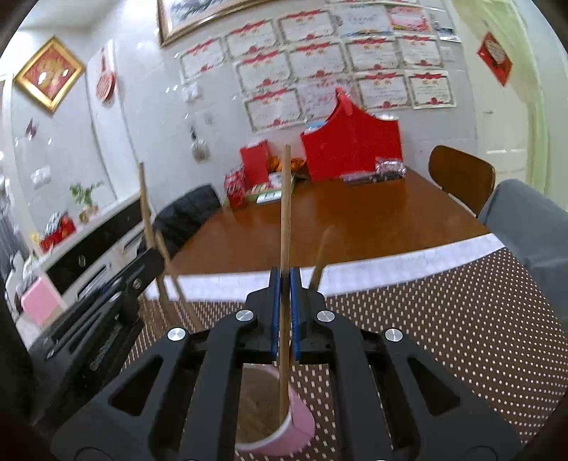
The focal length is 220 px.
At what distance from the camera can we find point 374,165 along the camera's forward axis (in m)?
0.760

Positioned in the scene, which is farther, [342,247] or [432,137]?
[432,137]

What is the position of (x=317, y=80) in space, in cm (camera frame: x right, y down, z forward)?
(13.8, -59.1, 80.2)

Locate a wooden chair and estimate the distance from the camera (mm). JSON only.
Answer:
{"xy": [461, 177], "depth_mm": 535}

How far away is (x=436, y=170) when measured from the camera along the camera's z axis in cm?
69.2

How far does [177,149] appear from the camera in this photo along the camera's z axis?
1.009 metres

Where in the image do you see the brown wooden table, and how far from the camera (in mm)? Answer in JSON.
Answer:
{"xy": [355, 227], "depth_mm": 443}

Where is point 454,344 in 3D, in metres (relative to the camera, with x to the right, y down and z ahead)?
(0.197, 0.147, 0.167)

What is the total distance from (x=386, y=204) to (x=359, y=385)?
514 mm

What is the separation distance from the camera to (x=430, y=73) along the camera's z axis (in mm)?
686

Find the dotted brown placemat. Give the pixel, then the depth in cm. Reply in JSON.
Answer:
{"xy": [443, 336], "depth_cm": 18.4}

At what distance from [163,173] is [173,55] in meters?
0.664

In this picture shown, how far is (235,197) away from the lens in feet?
2.502

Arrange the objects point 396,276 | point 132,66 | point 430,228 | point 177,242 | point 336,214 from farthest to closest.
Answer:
point 132,66, point 177,242, point 336,214, point 430,228, point 396,276

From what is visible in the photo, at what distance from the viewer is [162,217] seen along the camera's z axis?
0.608 meters

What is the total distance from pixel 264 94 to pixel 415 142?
2.343 ft

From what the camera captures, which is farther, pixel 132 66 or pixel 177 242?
pixel 132 66

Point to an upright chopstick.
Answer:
(284, 212)

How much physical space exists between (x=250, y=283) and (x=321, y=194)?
0.386 m

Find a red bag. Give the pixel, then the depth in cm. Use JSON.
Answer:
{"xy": [351, 141], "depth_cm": 74.5}

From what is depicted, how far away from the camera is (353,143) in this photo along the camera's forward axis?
2.452 feet

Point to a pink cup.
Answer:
(284, 426)

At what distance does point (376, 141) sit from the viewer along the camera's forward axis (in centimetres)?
73.3
